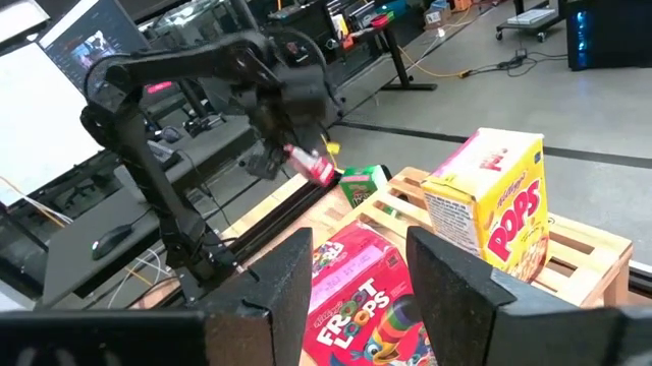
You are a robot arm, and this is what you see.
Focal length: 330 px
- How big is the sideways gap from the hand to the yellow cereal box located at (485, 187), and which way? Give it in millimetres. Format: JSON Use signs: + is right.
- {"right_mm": 77}
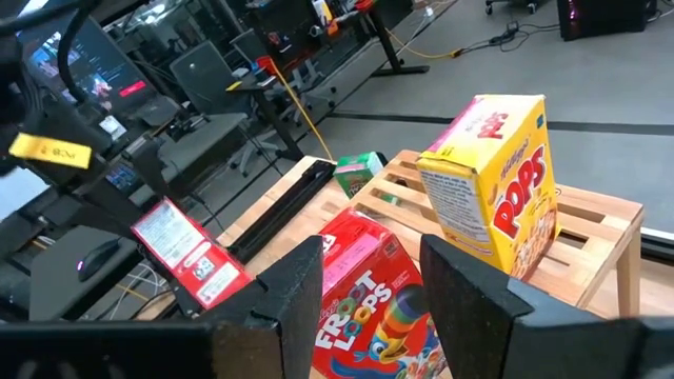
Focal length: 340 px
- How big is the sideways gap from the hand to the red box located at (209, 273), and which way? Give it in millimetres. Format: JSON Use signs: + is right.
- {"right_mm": -124}
